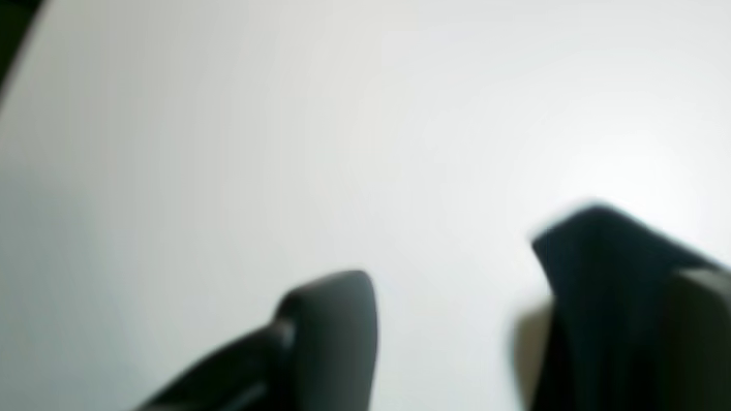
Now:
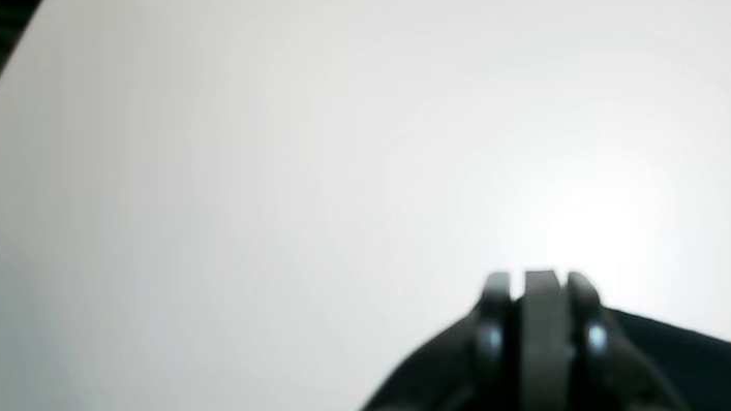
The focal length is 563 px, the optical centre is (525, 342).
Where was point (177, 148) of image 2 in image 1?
[194, 109]
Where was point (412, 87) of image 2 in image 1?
[415, 38]
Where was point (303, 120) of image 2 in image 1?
[311, 76]
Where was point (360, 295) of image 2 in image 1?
[368, 242]
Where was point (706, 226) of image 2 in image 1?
[711, 161]
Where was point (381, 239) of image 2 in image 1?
[387, 187]
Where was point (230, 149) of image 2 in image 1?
[243, 108]
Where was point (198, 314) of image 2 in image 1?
[216, 265]
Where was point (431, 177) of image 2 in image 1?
[435, 125]
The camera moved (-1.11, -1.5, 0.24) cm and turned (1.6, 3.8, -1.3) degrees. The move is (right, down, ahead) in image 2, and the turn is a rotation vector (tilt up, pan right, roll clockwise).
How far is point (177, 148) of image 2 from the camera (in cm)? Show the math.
Match in image 1: (194, 109)
Lens distortion: small
With the camera's turn undone = (194, 109) rotated by (-1.6, -3.8, 1.3) degrees = (151, 110)
Disparity in y = 110 - 148 = -38 px
Pixels from centre = 110 - 342 = -232 px
Depth = (focal length × move down - pixels from centre × move ahead) / disparity = (563 × (-1.5) - (-232) × 0.24) / (-38) = (-844.5 - (-55.68)) / (-38) = -788.82 / (-38) = 20.8 cm
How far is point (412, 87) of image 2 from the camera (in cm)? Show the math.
Match in image 1: (415, 38)
Lens distortion: small
With the camera's turn undone = (415, 38) rotated by (-1.6, -3.8, 1.3) degrees = (384, 51)
Disparity in y = 51 - 87 = -36 px
Pixels from centre = 51 - 342 = -291 px
Depth = (focal length × move down - pixels from centre × move ahead) / disparity = (563 × (-1.5) - (-291) × 0.24) / (-36) = (-844.5 - (-69.84)) / (-36) = -774.66 / (-36) = 21.5 cm
